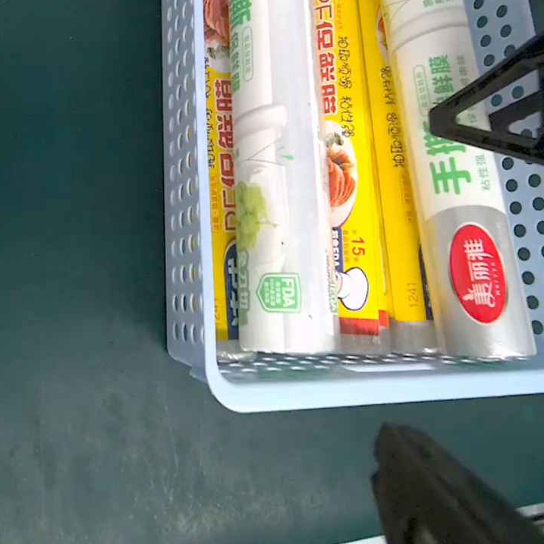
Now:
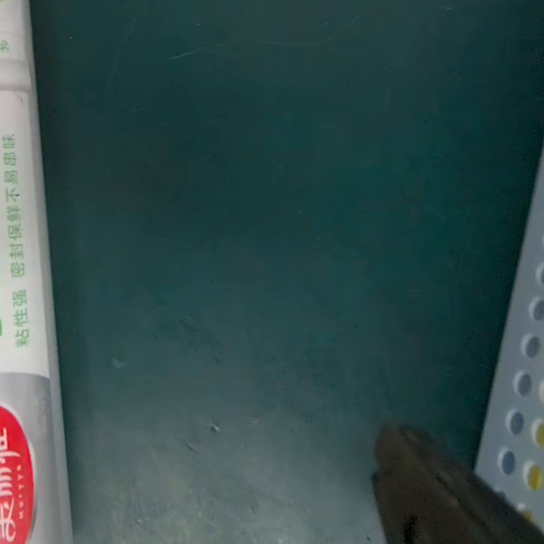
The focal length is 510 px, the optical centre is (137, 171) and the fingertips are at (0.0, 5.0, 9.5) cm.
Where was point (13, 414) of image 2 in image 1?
out of view
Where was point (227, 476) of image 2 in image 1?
[3, 346]
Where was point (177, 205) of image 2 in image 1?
out of view
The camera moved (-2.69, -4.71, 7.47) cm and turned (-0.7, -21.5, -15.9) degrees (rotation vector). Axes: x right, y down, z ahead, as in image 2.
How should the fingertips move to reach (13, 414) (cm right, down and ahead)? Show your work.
Match in image 1: out of view, so can't triangulate
Depth by eye ≈ 18.7 cm
Right of the camera ≈ -4.6 cm
Down from the camera ≈ 8.3 cm
From the fingertips = (right, down, depth) - fingertips = (-4.6, 8.3, 18.7) - (0.0, 5.0, 9.5) = (-4.6, 3.3, 9.2) cm
Would the fingertips close on that exact spot? no
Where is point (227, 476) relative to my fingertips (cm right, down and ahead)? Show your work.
Match in image 1: (3, 346)
Lens distortion: small
Corrected for the turn = (3, 346) rotated by (0.7, 21.5, 15.9) degrees = (155, 316)
Parallax in y = 316 - 476 = -160 px
Pixels from centre = 316 - 171 = 145 px
Depth = (focal length × move down - pixels from centre × move ahead) / parallax = (510 × (-4.71) - 145 × 7.47) / (-160) = (-2402.1 - 1083.15) / (-160) = -3485.25 / (-160) = 21.8 cm
Right of the camera ≈ 3.8 cm
Down from the camera ≈ 12.2 cm
From the fingertips = (right, down, depth) - fingertips = (3.8, 12.2, 21.8) - (0.0, 5.0, 9.5) = (3.8, 7.2, 12.3) cm
Would the fingertips close on that exact spot? no
